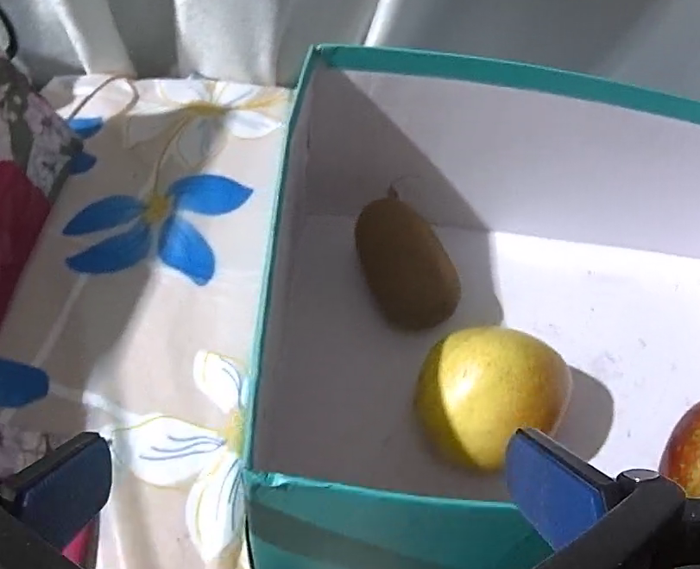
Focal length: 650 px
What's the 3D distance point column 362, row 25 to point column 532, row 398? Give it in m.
A string stretched from point column 362, row 25 to point column 532, row 398 would measure 0.275 metres.
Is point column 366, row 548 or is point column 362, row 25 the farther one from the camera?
Given point column 366, row 548 and point column 362, row 25, the farther one from the lens is point column 362, row 25.
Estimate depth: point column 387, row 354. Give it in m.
From where the picture was taken, point column 387, row 354 is about 0.302 metres away.
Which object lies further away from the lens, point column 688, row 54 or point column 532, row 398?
When point column 688, row 54 and point column 532, row 398 are compared by camera distance, the farther is point column 688, row 54.
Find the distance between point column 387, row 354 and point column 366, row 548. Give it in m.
The vector from point column 387, row 354 to point column 366, row 548 has a length of 0.132 metres.
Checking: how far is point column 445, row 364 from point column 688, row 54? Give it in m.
distance from point column 445, row 364 to point column 688, row 54 is roughly 0.359 metres
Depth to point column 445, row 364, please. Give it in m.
From the viewpoint of this photo, point column 445, row 364 is 0.247 metres away.
